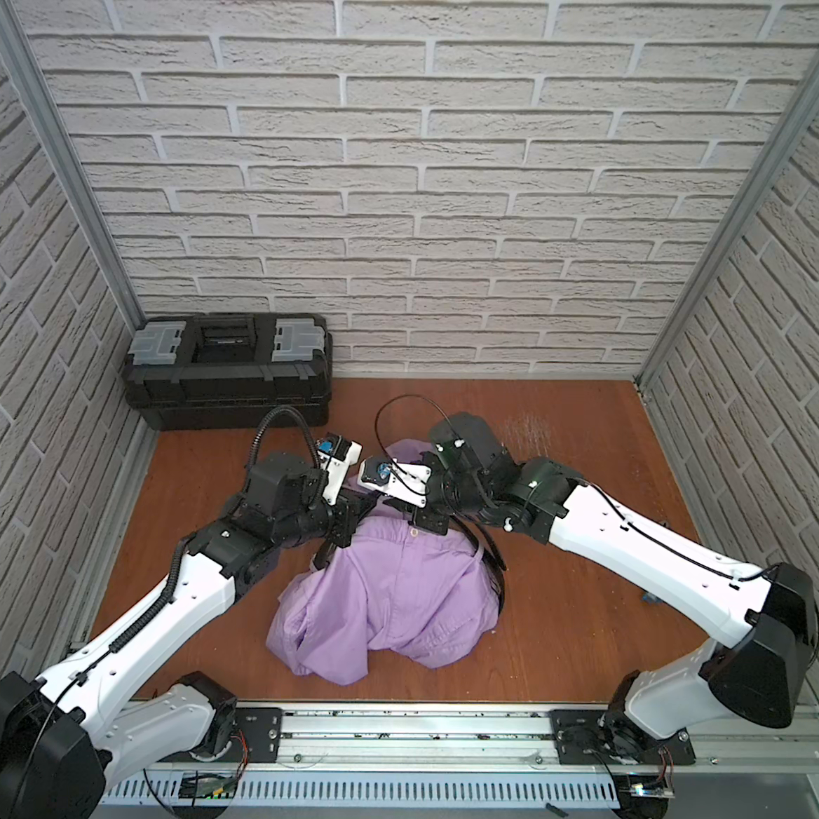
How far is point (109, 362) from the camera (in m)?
1.044
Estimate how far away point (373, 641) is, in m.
0.768
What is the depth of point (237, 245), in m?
1.012
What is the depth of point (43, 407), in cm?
83.2
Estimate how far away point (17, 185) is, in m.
0.768
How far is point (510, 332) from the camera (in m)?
1.179
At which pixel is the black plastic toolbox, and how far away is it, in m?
(182, 371), 0.995 m
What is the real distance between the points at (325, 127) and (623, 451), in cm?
86.7
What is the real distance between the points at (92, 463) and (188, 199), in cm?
53.6
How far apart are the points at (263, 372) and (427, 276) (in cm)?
39.7
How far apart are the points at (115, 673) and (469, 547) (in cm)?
50.9
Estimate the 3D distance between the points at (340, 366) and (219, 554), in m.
0.762
